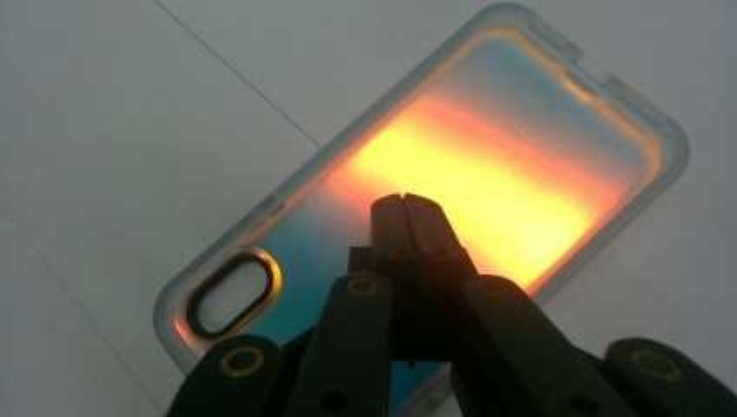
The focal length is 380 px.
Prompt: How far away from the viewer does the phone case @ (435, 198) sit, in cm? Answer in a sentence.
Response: The z-distance from the camera to the phone case @ (435, 198) is 11.8 cm.

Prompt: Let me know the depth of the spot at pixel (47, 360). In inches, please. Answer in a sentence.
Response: The spot at pixel (47, 360) is at a depth of 4.9 in.

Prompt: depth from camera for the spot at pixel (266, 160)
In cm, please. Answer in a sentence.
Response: The estimated depth of the spot at pixel (266, 160) from the camera is 12.7 cm.

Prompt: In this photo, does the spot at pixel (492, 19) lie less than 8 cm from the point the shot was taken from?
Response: no

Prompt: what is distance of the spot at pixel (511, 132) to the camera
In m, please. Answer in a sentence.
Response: The spot at pixel (511, 132) sits 0.119 m from the camera.

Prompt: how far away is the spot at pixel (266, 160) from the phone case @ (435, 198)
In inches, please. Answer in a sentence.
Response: distance from the phone case @ (435, 198) to the spot at pixel (266, 160) is roughly 2.3 in

